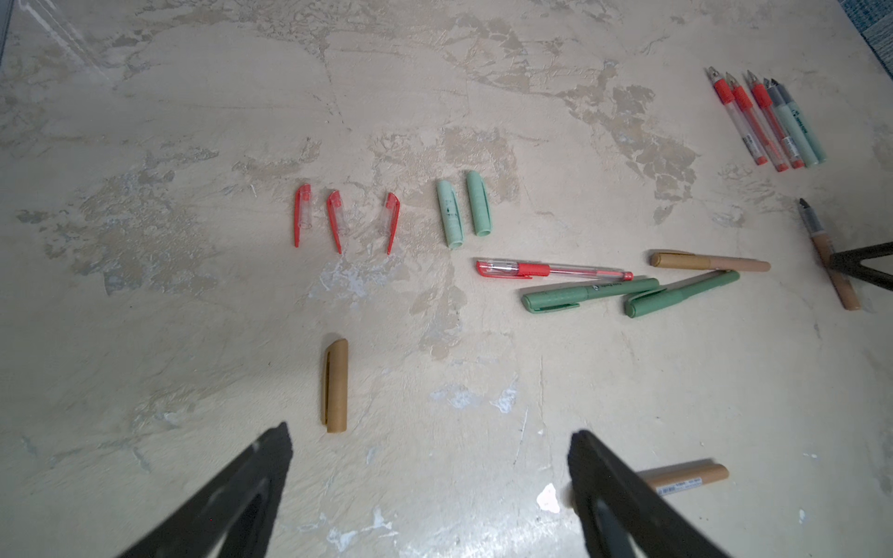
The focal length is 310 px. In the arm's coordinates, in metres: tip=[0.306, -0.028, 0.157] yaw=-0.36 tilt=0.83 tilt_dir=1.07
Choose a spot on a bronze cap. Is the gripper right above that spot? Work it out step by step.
Bronze cap: pixel (334, 385)
Spot straight below the gripper: (396, 417)
Error right in the image ≈ -0.045 m
Error up in the image ≈ 0.022 m
Image right, in the arm's axes = (cos(yaw), sin(yaw)) = (cos(-0.36), sin(-0.36)) = (0.936, -0.352)
Image up, in the arm's axes = (-sin(yaw), cos(yaw)) = (0.352, 0.936)
Move = error right × image right + error up × image up = -0.045 × (0.936, -0.352) + 0.022 × (0.352, 0.936) = (-0.034, 0.036) m
Goal = tip + move = (0.306, -0.028) + (-0.034, 0.036) = (0.272, 0.008) m
Length of the move = √((-0.034)² + 0.036²) = 0.050 m
Lined up (within 0.02 m)? 0.050 ≥ 0.02, so no
